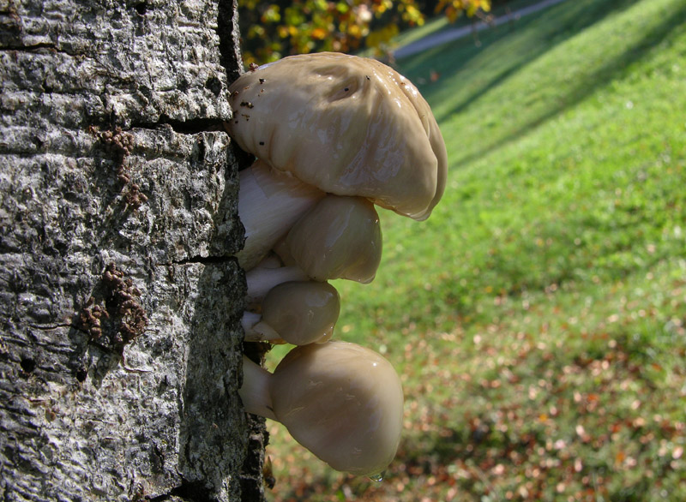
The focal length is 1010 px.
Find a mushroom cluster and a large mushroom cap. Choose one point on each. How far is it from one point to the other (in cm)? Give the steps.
Mushroom cluster: at (327, 237), depth ≈ 30.8 cm
Large mushroom cap: at (344, 129), depth ≈ 29.9 cm
Difference across the image ≈ 3.2 cm
Depth difference = 30.8 − 29.9 = 0.9 cm
Total distance = √(difference across the image² + depth difference²) = √(3.2² + 0.9²) = 3.3 cm
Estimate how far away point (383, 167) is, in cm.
30.3
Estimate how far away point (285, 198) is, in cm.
31.9
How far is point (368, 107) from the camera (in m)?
0.301
